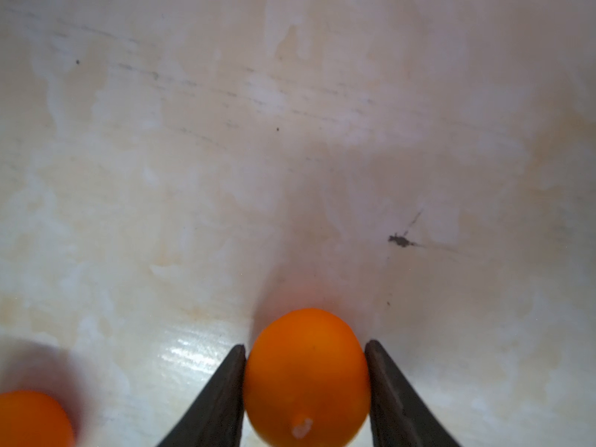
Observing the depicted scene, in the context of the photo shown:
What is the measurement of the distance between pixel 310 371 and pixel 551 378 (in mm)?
107

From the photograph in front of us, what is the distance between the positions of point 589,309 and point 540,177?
0.182 feet

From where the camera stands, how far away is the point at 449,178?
9.7 cm

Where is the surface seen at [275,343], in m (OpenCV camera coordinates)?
(-0.007, 0.036, 0.082)

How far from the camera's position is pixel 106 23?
95mm

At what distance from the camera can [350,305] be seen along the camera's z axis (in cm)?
10.3

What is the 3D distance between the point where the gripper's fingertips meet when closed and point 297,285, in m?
0.024

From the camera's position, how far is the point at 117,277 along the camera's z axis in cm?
10.5

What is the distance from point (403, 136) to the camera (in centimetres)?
9.6

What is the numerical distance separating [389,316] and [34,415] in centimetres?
13.7

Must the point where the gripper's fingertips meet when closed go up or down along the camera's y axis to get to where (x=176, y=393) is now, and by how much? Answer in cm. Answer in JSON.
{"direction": "down", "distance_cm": 2.0}

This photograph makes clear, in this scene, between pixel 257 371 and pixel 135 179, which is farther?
pixel 135 179

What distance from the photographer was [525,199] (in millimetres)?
97

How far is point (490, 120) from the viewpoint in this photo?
94 mm

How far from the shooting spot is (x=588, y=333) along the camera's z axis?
0.101 metres

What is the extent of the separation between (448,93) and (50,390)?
19.7cm

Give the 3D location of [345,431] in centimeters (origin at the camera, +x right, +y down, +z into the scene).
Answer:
(1.4, 5.7, 7.6)

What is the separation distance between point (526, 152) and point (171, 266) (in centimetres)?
14.8

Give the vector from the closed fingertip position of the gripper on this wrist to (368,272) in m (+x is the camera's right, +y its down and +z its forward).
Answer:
(0.027, -0.028, 0.005)

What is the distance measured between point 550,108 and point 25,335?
227 mm

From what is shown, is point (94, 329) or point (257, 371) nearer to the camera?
point (257, 371)

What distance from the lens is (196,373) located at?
10.8 cm

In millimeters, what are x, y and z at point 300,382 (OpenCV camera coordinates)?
(1, 43, 75)

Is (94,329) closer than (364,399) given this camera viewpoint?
No

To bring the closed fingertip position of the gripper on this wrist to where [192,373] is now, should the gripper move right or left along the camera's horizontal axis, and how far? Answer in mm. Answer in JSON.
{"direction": "left", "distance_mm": 45}
